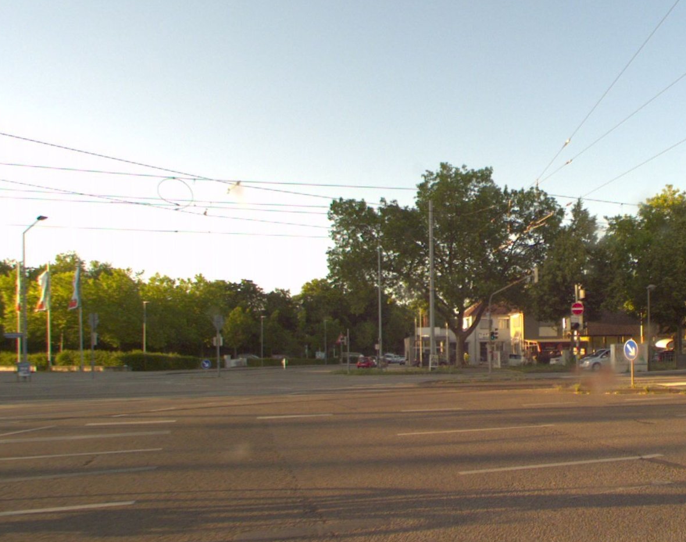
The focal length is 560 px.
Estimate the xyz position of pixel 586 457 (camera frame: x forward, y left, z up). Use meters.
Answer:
(6.18, -2.92, -2.20)

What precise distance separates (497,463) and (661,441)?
272 centimetres

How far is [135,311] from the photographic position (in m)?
75.6

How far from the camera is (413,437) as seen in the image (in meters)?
7.97

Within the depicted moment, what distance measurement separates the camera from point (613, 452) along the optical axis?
21.0ft

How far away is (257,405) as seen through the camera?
1257cm

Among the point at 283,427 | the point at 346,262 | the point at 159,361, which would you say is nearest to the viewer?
the point at 283,427

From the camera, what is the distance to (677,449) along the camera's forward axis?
20.9 ft

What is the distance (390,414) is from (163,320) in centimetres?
7548

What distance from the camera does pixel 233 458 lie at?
7.01 metres

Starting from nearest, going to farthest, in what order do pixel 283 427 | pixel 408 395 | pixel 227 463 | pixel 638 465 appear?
pixel 638 465, pixel 227 463, pixel 283 427, pixel 408 395

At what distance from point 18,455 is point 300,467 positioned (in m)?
3.80

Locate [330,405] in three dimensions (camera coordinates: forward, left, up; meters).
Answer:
(12.29, 0.22, -2.86)

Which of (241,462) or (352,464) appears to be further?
(241,462)

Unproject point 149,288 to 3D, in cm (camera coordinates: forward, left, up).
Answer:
(8518, 2544, -276)

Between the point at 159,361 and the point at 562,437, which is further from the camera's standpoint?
the point at 159,361

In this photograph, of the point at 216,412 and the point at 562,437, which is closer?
the point at 562,437

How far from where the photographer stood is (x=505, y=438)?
7.62 m

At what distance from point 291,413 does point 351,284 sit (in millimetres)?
36218

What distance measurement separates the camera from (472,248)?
45.7 meters

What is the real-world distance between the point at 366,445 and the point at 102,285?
76.0 metres

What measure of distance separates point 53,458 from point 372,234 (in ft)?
128

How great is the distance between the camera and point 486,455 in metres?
6.44
